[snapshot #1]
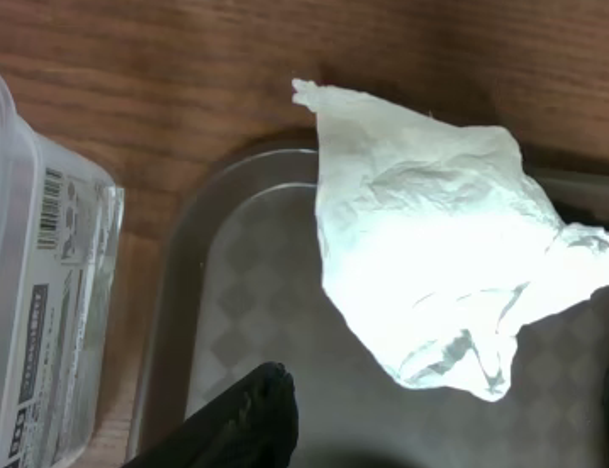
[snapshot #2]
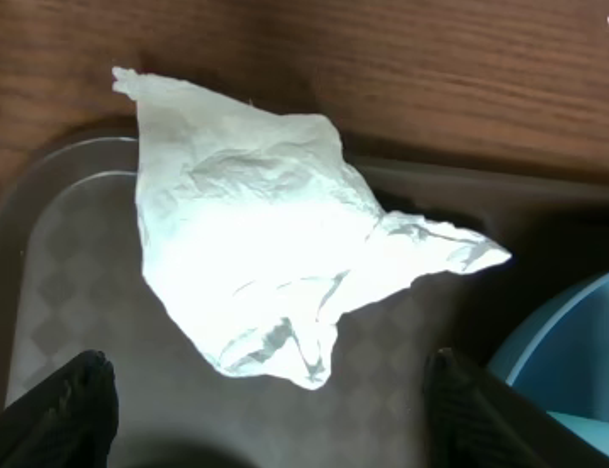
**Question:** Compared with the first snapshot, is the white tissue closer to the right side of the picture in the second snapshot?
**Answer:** no

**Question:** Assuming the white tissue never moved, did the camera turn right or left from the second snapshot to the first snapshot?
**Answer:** left

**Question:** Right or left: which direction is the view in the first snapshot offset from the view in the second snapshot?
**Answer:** left

